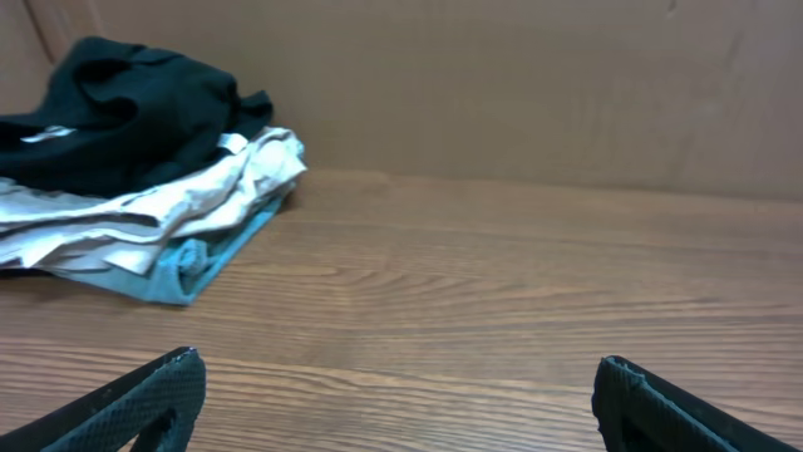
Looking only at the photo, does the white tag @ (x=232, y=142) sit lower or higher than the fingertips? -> higher
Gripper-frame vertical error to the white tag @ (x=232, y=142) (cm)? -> 3.7 down
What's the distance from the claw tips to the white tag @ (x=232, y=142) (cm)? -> 40.0
